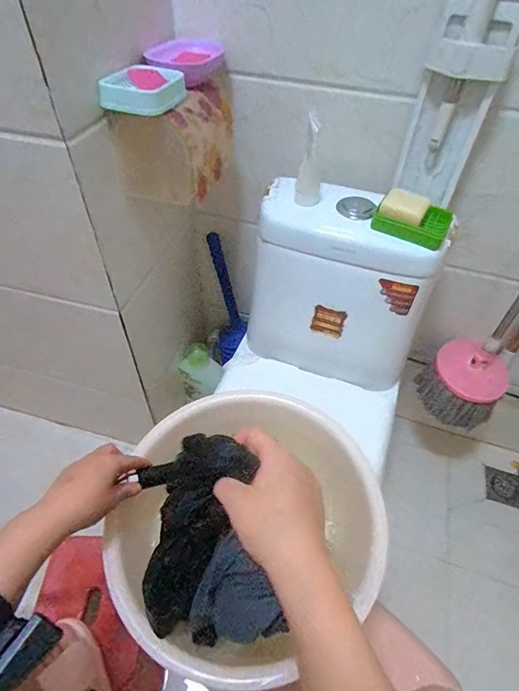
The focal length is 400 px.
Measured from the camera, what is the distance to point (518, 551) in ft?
3.370

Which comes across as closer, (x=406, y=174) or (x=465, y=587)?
(x=406, y=174)

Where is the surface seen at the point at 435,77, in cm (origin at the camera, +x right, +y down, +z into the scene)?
(27.2, -41.5, 61.6)

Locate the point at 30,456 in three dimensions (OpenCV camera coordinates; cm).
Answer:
(-68.1, 33.2, 118.2)

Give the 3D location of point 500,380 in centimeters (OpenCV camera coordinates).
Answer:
(56.3, 8.1, 92.8)

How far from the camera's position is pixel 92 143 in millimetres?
547

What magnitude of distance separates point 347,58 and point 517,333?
675 mm

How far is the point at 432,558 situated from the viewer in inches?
40.79

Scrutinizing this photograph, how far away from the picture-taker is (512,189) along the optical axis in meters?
0.722

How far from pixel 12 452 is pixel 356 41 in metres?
1.314

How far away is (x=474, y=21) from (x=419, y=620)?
1168mm

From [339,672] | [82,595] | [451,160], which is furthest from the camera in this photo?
[82,595]

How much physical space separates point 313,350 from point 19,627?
0.713 meters

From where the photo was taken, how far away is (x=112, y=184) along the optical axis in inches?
24.44

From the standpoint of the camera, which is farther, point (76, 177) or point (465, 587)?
point (465, 587)

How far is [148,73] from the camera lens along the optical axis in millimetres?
602

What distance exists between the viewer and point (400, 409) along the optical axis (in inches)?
50.30

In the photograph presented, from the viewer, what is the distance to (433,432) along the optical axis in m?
1.256

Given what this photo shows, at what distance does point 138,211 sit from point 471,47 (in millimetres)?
562

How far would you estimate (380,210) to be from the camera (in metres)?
0.637

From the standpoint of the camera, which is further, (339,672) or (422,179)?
(422,179)

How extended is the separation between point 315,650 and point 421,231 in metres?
0.573

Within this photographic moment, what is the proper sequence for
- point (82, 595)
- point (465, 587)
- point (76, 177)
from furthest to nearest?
point (465, 587) → point (82, 595) → point (76, 177)
